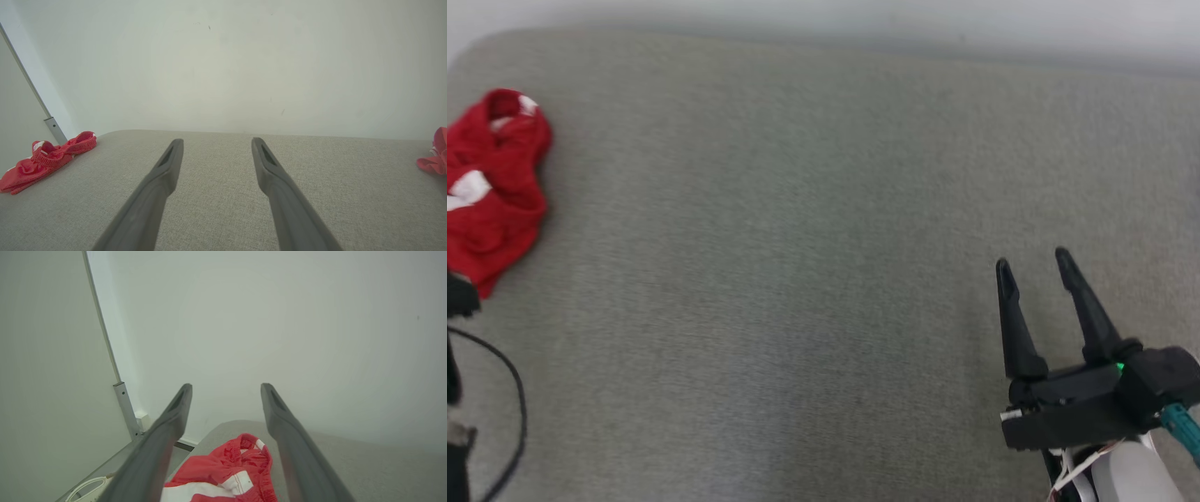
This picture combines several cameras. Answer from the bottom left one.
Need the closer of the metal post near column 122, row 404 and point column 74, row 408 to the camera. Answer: Point column 74, row 408
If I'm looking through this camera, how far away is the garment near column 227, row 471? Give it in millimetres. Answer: 234 mm
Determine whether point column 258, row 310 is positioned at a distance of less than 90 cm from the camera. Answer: Yes
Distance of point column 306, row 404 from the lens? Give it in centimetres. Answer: 51.1 cm
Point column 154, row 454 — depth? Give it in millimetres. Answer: 65 mm
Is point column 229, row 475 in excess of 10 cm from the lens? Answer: Yes
